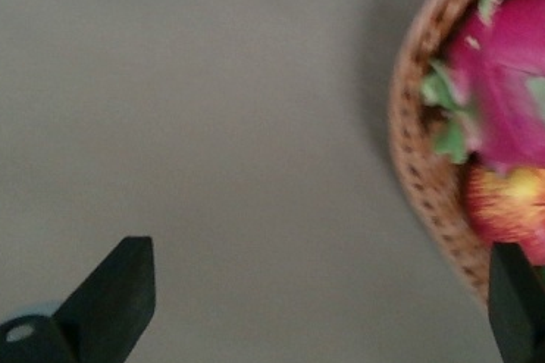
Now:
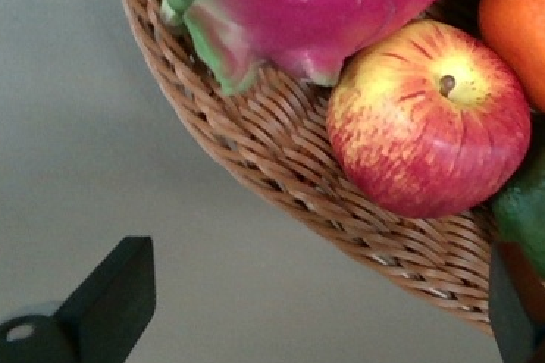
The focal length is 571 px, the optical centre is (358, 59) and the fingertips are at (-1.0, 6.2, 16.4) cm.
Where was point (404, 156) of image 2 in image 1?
[519, 234]
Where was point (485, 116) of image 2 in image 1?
out of view
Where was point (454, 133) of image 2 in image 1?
out of view
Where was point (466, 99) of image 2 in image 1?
out of view
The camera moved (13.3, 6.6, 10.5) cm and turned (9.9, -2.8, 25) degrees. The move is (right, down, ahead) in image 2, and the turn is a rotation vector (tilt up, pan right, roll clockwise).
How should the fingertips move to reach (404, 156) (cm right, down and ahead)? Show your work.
Match in image 1: (519, 234)
Lens distortion: small
With the camera's turn undone = (519, 234) rotated by (-9.9, 2.8, -25) degrees = (646, 250)
Disparity in x = 646 - 404 = 242 px
Pixels from centre = 646 - 358 = 288 px
Depth = (focal length * move right - pixels from centre * move ahead) / disparity = (571 * 13.3 - 288 * 10.5) / 242 = (7594.3 - 3024) / 242 = 4570.3 / 242 = 18.9 cm
Right of the camera = (x - centre x) * depth / focal length = (404 - 358) * 18.9 / 571 = 1.5 cm
Down from the camera = (y - centre y) * depth / focal length = (156 - 59) * 18.9 / 571 = 3.2 cm
Offset = (right, down, depth) - fingertips = (1.5, 3.2, 18.9) - (-1.0, 6.2, 16.4) = (2.5, -3.0, 2.5) cm
Is that point where the fingertips would close? no
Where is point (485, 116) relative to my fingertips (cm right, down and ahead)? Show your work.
Match in image 1: out of view, so can't triangulate
Depth by eye ~ 19.5 cm
Right of the camera = (x - centre x) * depth / focal length = (485 - 358) * 19.5 / 571 = 4.3 cm
Down from the camera = (y - centre y) * depth / focal length = (116 - 59) * 19.5 / 571 = 1.9 cm
Offset = (right, down, depth) - fingertips = (4.3, 1.9, 19.5) - (-1.0, 6.2, 16.4) = (5.3, -4.3, 3.1) cm
Is that point where the fingertips would close? no
